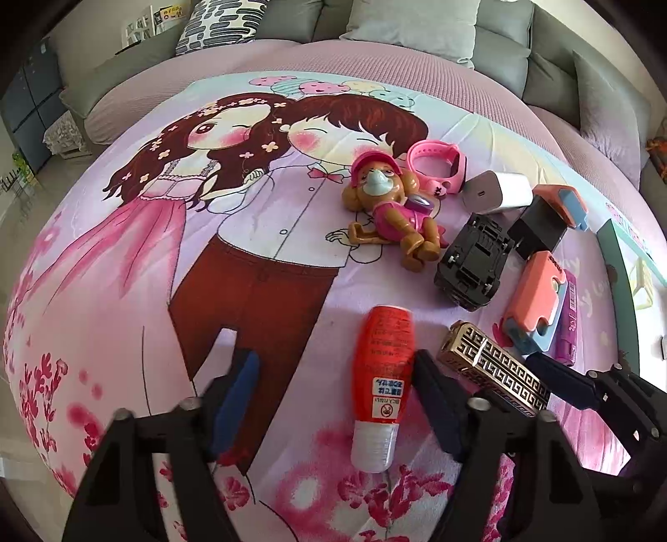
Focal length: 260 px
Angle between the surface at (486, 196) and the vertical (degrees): 0
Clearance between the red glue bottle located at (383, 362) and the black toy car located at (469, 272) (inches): 0.8
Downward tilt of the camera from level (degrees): 60
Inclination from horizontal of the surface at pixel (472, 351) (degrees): 2
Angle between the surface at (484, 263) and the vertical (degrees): 84
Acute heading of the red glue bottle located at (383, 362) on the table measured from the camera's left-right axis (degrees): 81
